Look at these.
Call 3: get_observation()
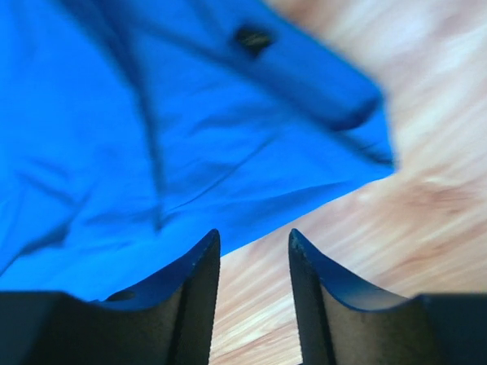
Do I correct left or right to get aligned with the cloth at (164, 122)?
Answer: Left
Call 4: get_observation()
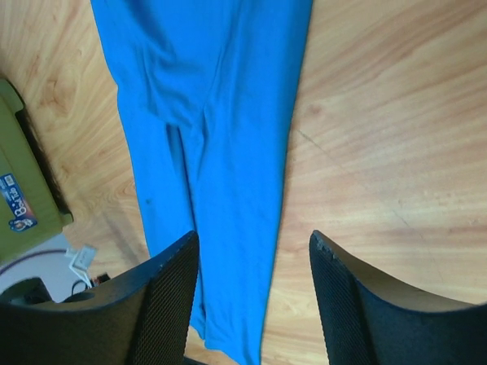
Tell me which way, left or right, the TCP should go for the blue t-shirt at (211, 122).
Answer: Left
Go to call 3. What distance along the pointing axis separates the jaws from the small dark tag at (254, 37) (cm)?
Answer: 8.1 cm
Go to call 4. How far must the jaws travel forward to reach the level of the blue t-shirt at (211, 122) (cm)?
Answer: 16.3 cm
